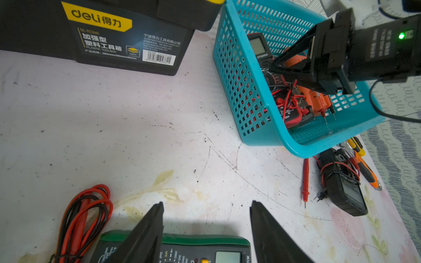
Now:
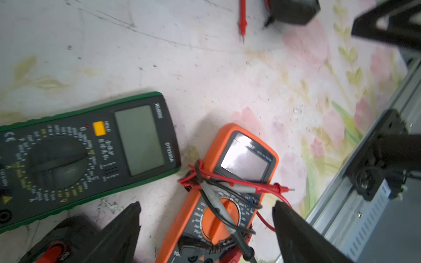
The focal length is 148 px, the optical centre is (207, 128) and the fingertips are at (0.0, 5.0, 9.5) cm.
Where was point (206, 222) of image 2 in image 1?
out of view
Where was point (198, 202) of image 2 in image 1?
out of view
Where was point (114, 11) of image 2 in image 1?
[228, 155]
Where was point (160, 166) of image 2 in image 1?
out of view
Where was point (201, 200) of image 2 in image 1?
out of view
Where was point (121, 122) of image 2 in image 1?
out of view
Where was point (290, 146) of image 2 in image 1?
out of view
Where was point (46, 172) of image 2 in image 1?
out of view
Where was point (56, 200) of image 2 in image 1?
out of view
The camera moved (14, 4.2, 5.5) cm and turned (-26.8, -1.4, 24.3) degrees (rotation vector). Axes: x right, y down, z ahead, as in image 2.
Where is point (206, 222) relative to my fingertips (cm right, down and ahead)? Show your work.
Same point in image 1: out of view, so can't triangulate
Depth ~ 15.4 cm
Right of the camera ~ -0.1 cm
Down from the camera ~ 9.2 cm
From the fingertips = (right, down, depth) - fingertips = (-0.1, 9.2, 15.4) - (0.0, 5.0, 9.5) = (-0.1, 4.2, 5.9) cm
Between the fingers? no
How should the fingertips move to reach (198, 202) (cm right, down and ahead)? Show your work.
Same point in image 1: out of view, so can't triangulate
Depth ~ 15.1 cm
Right of the camera ~ -0.9 cm
Down from the camera ~ 7.2 cm
From the fingertips = (right, down, depth) - fingertips = (-0.9, 7.2, 15.1) - (0.0, 5.0, 9.5) = (-0.9, 2.2, 5.6) cm
Between the fingers? no
